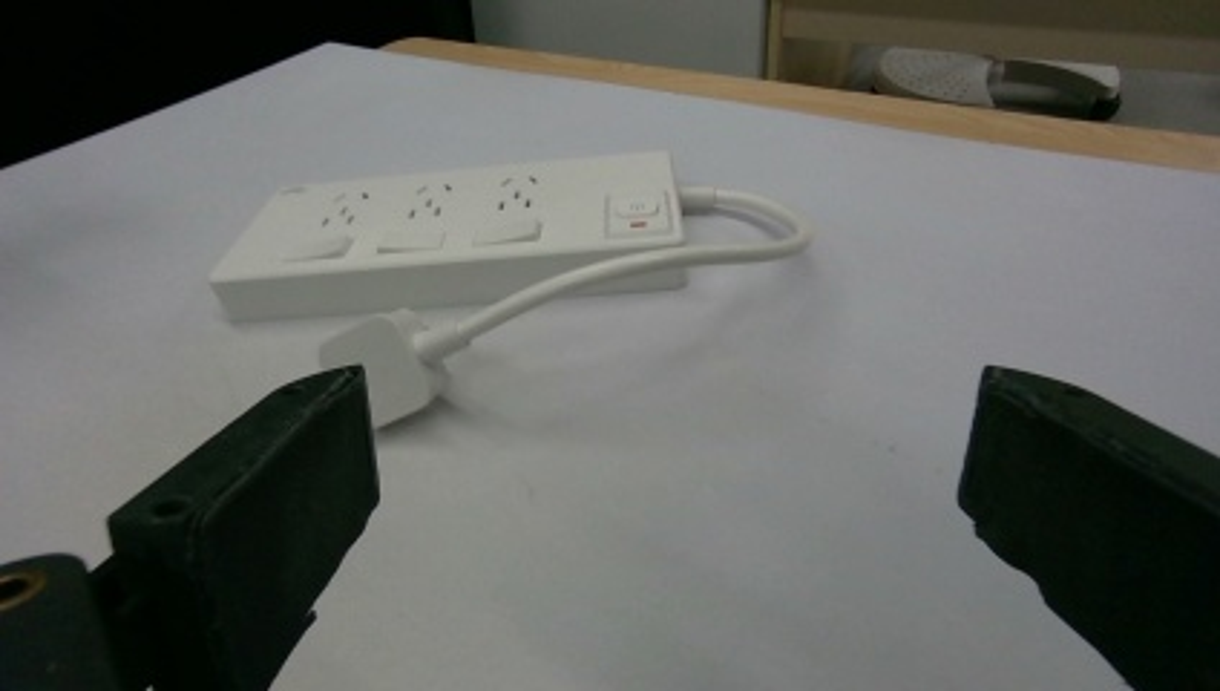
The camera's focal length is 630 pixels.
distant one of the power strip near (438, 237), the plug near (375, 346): power strip
